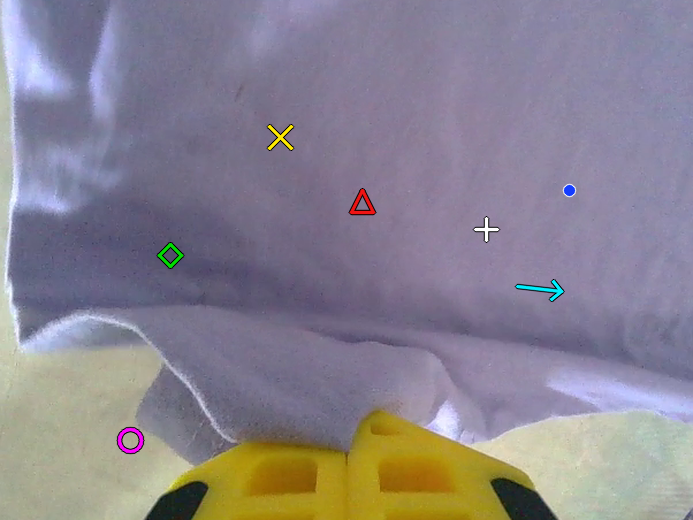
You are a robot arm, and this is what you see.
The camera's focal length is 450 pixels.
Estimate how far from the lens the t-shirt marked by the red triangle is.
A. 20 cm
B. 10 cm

A.

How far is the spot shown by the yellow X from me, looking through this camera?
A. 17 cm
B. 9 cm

A.

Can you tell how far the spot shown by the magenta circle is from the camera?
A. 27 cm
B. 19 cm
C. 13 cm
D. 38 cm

B.

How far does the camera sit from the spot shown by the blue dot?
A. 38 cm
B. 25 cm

B.

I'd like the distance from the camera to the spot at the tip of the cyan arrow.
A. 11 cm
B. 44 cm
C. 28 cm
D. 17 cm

C.

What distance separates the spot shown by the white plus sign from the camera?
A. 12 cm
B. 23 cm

B.

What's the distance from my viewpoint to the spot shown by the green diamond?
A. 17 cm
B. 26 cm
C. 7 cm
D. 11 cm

A.

